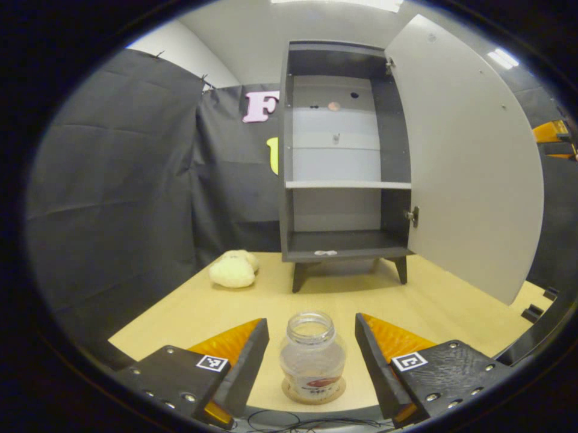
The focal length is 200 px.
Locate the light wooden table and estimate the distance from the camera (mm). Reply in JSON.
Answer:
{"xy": [192, 307], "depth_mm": 456}

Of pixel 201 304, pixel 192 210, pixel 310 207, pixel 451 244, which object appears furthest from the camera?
pixel 192 210

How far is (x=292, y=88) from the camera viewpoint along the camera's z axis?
2.195 feet

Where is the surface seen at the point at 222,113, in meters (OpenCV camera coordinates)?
(-0.514, -0.865, 1.196)

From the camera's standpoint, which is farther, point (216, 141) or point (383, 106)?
point (216, 141)

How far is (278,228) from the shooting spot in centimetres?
111.1

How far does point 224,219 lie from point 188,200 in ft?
0.920

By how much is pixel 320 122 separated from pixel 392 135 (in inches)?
12.85

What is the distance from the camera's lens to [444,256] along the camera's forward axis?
1.055ft

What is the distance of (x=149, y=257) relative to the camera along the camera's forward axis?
794 mm

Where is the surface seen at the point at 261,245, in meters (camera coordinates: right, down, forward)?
(-0.168, 0.192, 1.128)

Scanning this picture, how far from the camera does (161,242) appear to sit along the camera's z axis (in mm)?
880

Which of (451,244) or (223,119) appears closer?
(451,244)

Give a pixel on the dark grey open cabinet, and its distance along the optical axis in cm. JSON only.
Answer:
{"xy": [342, 163], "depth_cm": 77.8}

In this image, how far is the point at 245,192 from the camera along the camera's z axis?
3.668ft

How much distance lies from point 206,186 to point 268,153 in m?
0.457

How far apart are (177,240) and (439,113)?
128.9 centimetres

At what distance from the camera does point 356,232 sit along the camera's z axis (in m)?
0.746

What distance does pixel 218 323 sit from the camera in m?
0.394
